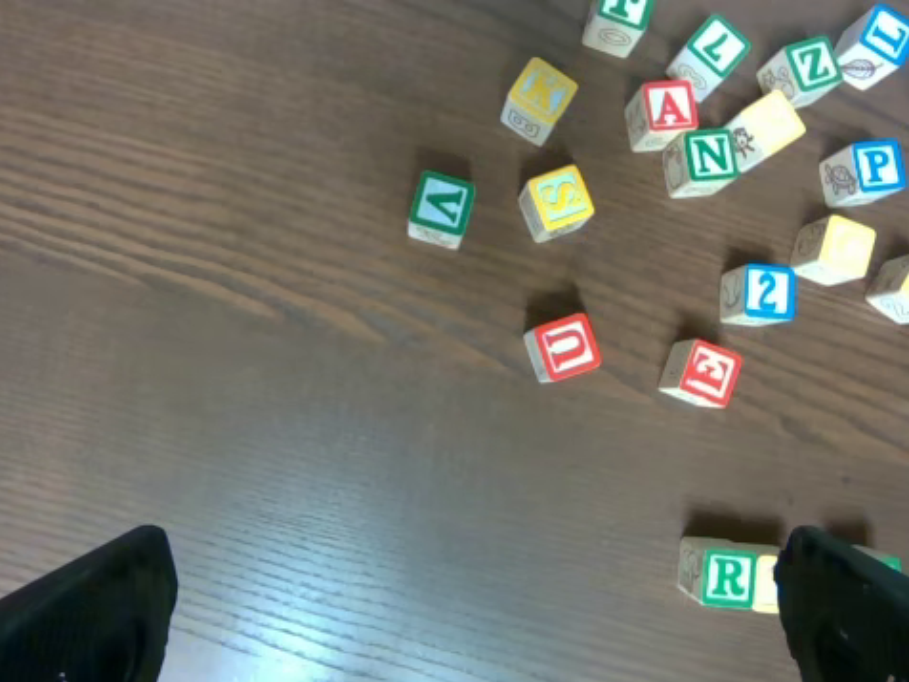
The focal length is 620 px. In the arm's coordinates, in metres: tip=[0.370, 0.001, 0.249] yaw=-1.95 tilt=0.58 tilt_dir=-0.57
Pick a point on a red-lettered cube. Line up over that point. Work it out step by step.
Red-lettered cube: pixel (562, 344)
Where the gripper would land: (413, 454)
Gap right in the image ≈ 0.077 m
Gap up in the image ≈ 0.060 m
Image right, in the arm's axes = (cos(yaw), sin(yaw)) = (cos(-1.95), sin(-1.95)) = (-0.370, -0.929)
Image up, in the arm's axes = (-sin(yaw), cos(yaw)) = (0.929, -0.370)
Move = gap right × image right + gap up × image up = 0.077 × (-0.370, -0.929) + 0.060 × (0.929, -0.370) = (0.027, -0.094) m
Target = tip + move = (0.370, 0.001) + (0.027, -0.094) = (0.397, -0.093) m
Distance to move = √(0.027² + (-0.094)²) = 0.098 m
Lined up already (within 0.02 m)? 0.098 ≥ 0.02, so no
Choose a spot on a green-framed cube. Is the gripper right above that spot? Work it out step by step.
Green-framed cube: pixel (442, 207)
Where the gripper would land: (413, 454)
Gap right in the image ≈ 0.012 m
Gap up in the image ≈ 0.132 m
Image right, in the arm's axes = (cos(yaw), sin(yaw)) = (cos(-1.95), sin(-1.95)) = (-0.370, -0.929)
Image up, in the arm's axes = (-sin(yaw), cos(yaw)) = (0.929, -0.370)
Move = gap right × image right + gap up × image up = 0.012 × (-0.370, -0.929) + 0.132 × (0.929, -0.370) = (0.118, -0.060) m
Target = tip + move = (0.370, 0.001) + (0.118, -0.060) = (0.488, -0.059) m
Distance to move = √(0.118² + (-0.060)²) = 0.132 m
Lined up (within 0.02 m)? 0.132 ≥ 0.02, so no
